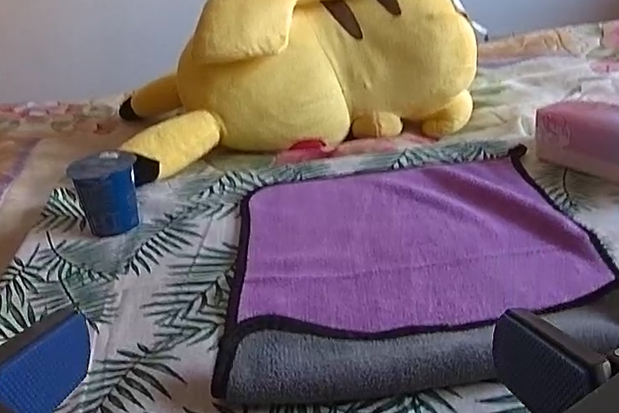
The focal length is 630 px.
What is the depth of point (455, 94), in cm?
77.7
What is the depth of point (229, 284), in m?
0.478
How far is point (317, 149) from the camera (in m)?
0.749
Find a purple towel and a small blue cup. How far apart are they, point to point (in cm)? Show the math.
Purple towel: at (376, 283), depth ≈ 44.9 cm
Small blue cup: at (104, 180), depth ≈ 54.9 cm
Gap across the image ≈ 24.2 cm
Depth gap = 54.9 - 44.9 = 10.0 cm
Straight-line distance = √(gap across the image² + depth gap²) = √(24.2² + 10.0²) = 26.2 cm
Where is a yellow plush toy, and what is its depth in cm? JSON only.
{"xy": [287, 57], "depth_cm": 73.5}
